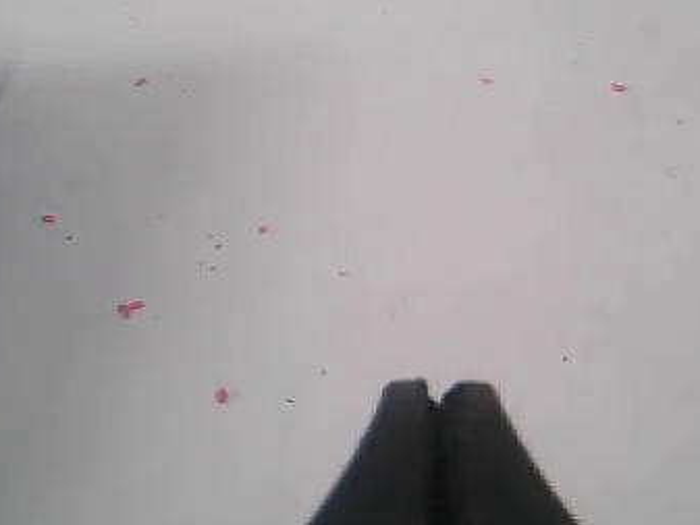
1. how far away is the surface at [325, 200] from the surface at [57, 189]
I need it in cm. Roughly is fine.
12 centimeters
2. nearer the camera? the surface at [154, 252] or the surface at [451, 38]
the surface at [154, 252]
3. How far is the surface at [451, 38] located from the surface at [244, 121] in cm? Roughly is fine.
12 centimeters
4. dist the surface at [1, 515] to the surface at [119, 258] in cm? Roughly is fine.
12 centimeters
